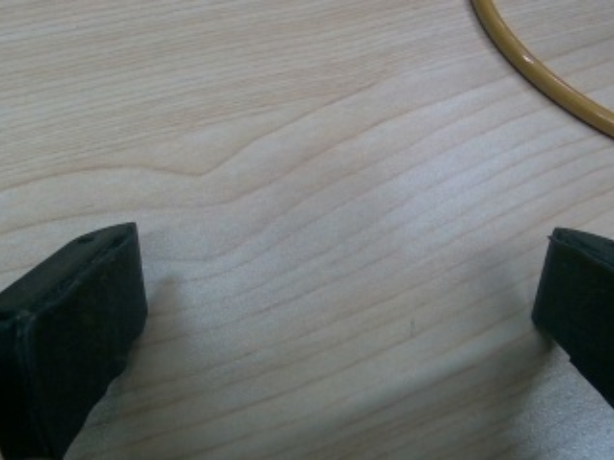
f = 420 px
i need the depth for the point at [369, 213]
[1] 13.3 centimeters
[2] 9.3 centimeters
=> 1
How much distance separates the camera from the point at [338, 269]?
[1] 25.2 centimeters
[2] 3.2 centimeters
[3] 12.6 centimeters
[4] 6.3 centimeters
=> 3
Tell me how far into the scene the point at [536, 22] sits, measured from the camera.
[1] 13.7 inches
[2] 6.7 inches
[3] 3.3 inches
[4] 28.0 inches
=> 2
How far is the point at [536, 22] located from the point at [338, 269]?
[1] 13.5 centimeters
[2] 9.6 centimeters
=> 1
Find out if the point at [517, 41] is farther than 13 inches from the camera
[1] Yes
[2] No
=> 2
